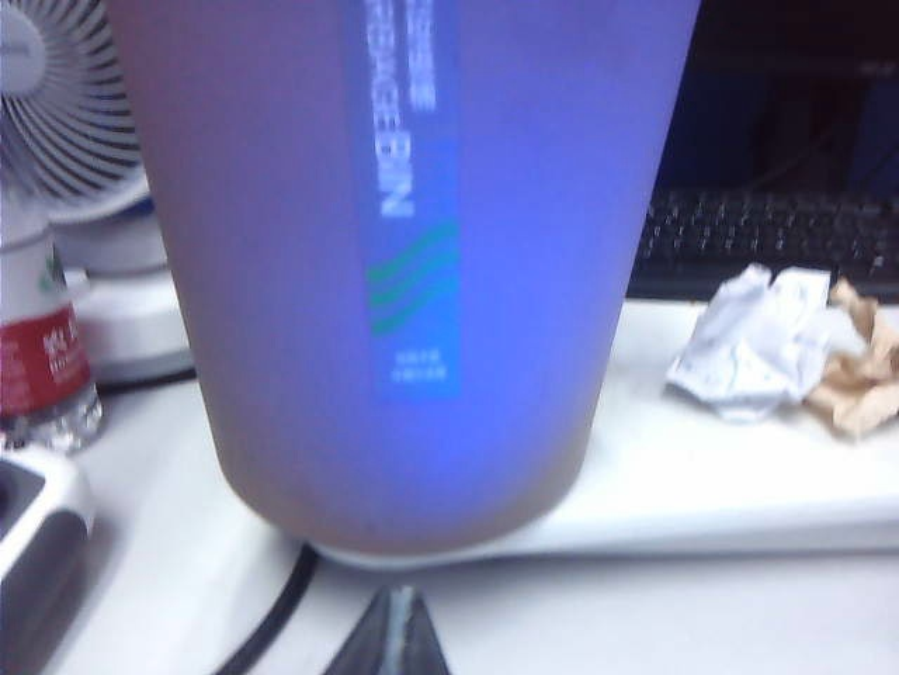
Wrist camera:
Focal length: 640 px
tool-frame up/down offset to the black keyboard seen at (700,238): 8.0 centimeters down.
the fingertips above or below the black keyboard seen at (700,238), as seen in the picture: Below.
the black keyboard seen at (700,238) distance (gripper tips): 42.0 centimeters.
